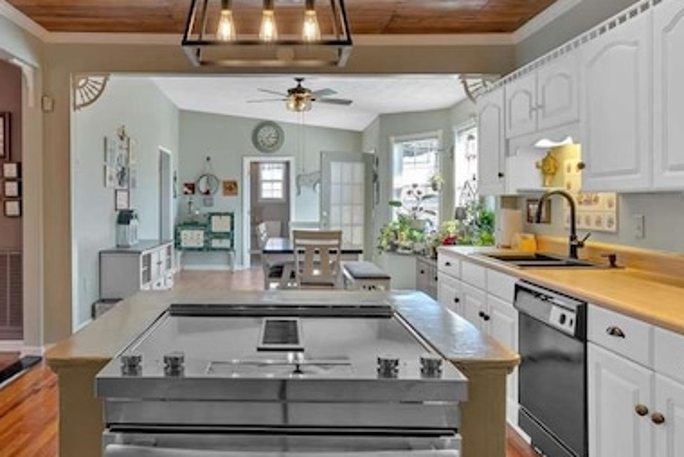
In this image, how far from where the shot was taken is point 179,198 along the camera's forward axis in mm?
10242

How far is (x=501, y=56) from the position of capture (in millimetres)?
4783

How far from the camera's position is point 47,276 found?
441 cm

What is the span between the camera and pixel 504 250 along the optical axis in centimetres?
431

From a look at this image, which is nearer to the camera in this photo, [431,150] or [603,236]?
[603,236]

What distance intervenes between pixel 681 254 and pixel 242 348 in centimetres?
225

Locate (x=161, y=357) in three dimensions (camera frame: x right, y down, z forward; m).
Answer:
(-0.46, 0.33, 1.43)

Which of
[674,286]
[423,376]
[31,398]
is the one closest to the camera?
[423,376]

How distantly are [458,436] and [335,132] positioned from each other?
389 inches

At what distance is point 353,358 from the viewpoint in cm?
148

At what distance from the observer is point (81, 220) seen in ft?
16.0

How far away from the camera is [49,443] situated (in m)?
2.88

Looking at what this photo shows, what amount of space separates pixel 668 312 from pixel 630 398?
0.34 m

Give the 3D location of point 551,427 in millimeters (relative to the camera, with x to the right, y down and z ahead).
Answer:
(933, 900, 2789)

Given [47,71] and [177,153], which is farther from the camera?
[177,153]

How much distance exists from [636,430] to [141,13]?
12.3ft

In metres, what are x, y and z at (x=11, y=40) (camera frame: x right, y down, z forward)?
(-2.32, -1.32, 3.77)

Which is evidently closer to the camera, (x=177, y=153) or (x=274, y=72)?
(x=274, y=72)

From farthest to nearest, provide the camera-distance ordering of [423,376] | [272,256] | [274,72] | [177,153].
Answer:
1. [177,153]
2. [272,256]
3. [274,72]
4. [423,376]

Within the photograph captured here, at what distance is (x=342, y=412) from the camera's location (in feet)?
4.27

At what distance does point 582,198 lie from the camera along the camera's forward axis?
3.73 m

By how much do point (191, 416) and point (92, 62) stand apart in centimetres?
396

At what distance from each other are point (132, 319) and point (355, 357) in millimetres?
787
